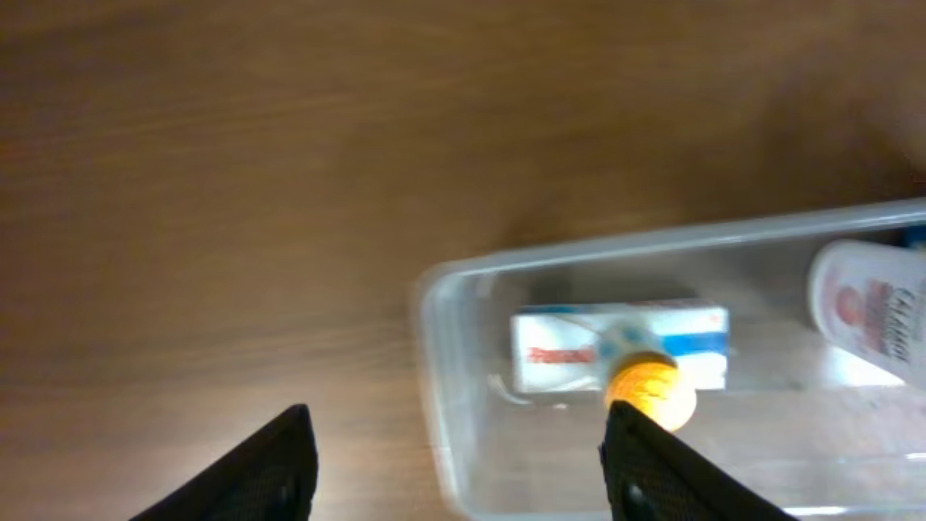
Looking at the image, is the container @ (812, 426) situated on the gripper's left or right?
right
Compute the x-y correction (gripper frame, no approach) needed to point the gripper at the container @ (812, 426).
right: 22.2 centimetres; down: 15.1 centimetres
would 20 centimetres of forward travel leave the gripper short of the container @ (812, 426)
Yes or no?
no
